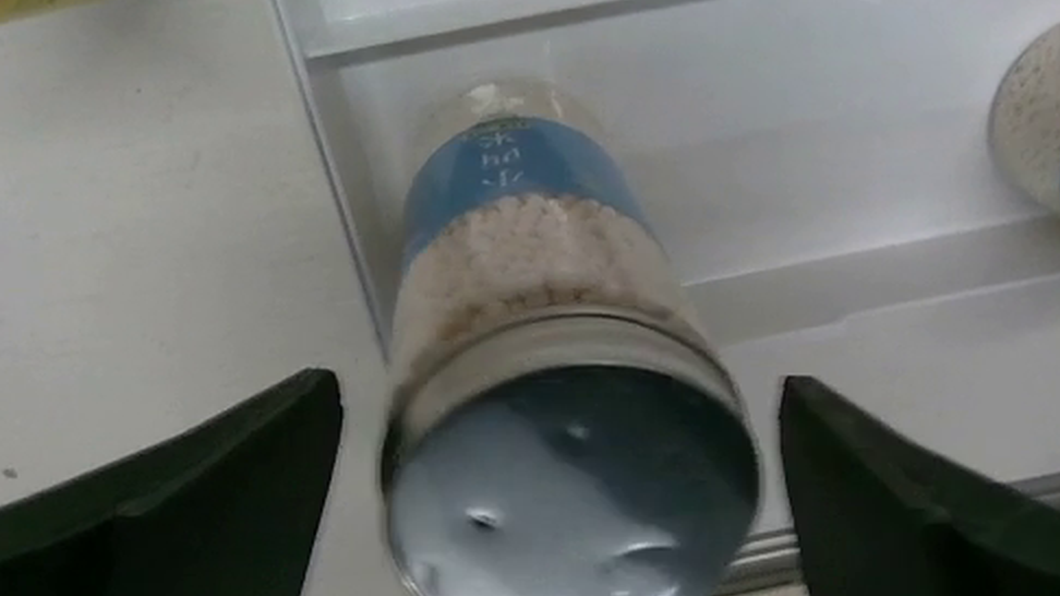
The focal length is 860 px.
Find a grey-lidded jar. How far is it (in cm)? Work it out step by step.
Pixel: (570, 463)
Endpoints: (393, 363), (720, 363)
Apparent size = 720 − 393 = 327 px
Physical size ≈ 5.0 cm
Depth = focal length × physical size ÷ apparent size = 860 × 5.0 ÷ 327 = 13.1 cm
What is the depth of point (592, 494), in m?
0.125
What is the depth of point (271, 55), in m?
0.242
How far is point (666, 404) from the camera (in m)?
0.121
